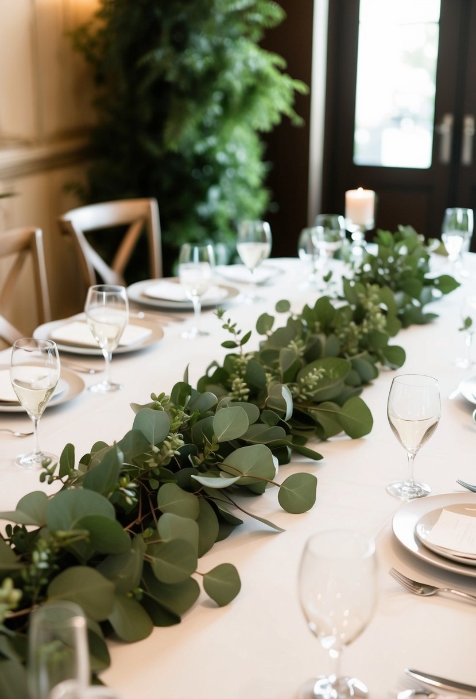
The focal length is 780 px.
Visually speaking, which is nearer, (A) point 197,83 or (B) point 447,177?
(A) point 197,83

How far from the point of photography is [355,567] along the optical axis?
608 mm

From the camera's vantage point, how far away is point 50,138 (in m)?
3.78

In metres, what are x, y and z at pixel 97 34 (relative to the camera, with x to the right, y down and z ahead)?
(-0.67, -1.49, 3.68)

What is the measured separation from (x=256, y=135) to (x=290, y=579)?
11.7 feet

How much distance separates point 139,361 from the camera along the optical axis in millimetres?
1605

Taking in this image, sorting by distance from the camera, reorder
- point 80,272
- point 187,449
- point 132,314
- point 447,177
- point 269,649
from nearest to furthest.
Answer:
1. point 269,649
2. point 187,449
3. point 132,314
4. point 80,272
5. point 447,177

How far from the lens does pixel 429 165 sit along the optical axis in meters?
4.41

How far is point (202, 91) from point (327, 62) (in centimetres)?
122

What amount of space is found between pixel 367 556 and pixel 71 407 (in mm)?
856

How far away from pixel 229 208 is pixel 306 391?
2730 millimetres

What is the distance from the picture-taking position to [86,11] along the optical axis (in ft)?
12.7

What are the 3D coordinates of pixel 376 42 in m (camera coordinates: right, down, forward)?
(0.79, -1.74, 4.40)

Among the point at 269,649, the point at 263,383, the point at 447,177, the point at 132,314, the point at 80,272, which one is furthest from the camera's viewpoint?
the point at 447,177

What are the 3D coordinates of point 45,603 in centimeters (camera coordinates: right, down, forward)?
(-17, 23, 69)

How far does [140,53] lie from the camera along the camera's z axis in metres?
3.63

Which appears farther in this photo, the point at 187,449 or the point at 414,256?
the point at 414,256

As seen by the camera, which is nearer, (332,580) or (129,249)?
(332,580)

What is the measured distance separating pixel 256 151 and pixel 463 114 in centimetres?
123

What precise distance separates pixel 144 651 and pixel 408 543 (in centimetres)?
33

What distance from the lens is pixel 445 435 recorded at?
127 cm

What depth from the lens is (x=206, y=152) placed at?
12.3ft

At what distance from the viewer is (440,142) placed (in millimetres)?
4344
